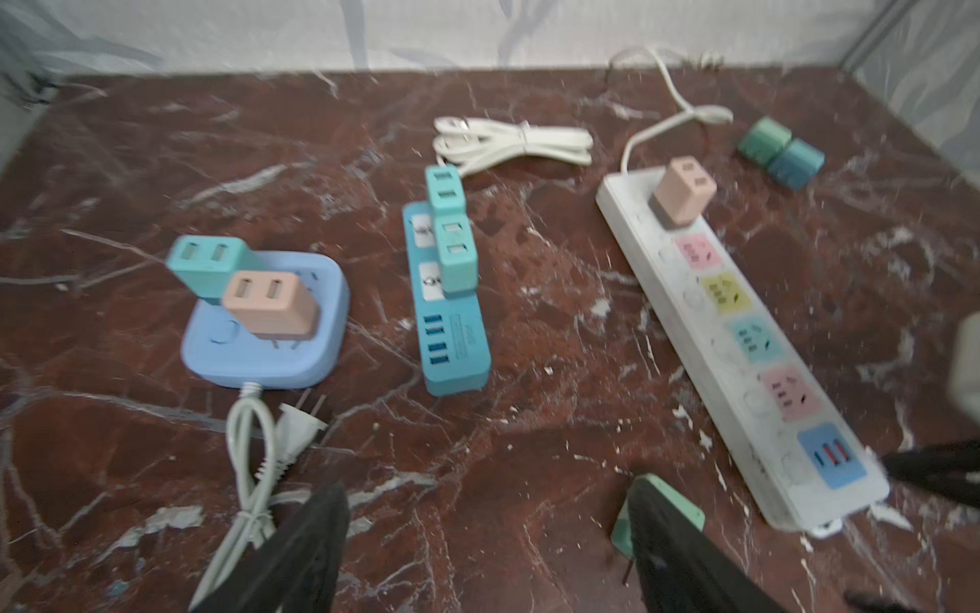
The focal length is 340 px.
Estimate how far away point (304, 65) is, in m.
0.472
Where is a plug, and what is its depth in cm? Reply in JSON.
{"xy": [297, 426], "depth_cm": 23.0}
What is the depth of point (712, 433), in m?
0.268
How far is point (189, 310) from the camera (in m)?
0.282
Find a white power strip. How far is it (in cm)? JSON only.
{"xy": [808, 469], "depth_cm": 23.1}
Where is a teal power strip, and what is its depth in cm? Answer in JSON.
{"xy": [454, 348], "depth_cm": 25.1}
